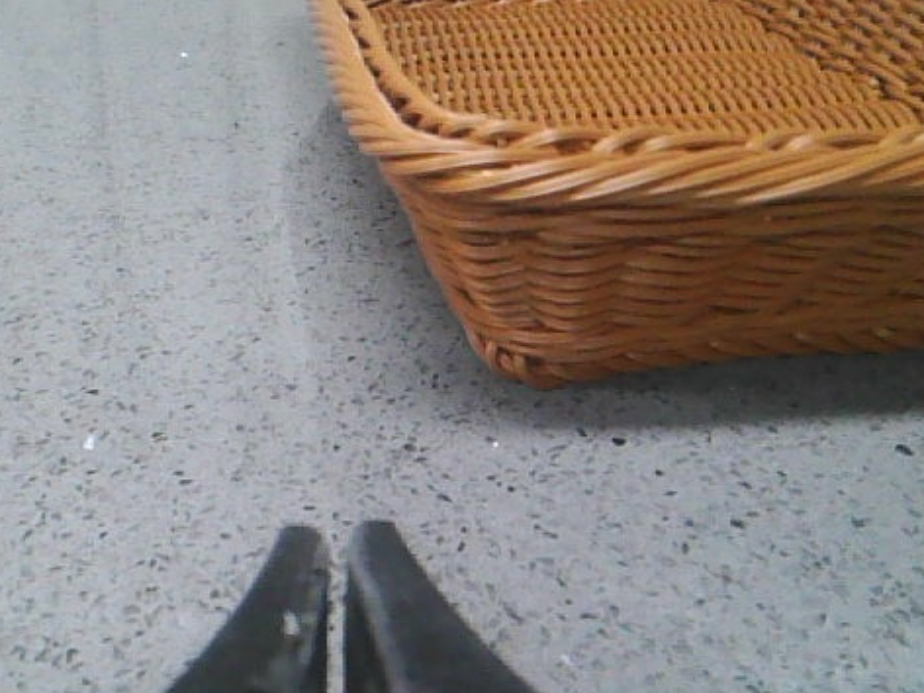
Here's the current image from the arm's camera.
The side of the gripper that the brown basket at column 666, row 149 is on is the right.
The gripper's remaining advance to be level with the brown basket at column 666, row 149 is 0.073 m.
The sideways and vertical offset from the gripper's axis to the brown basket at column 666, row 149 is 0.059 m right and 0.048 m up.
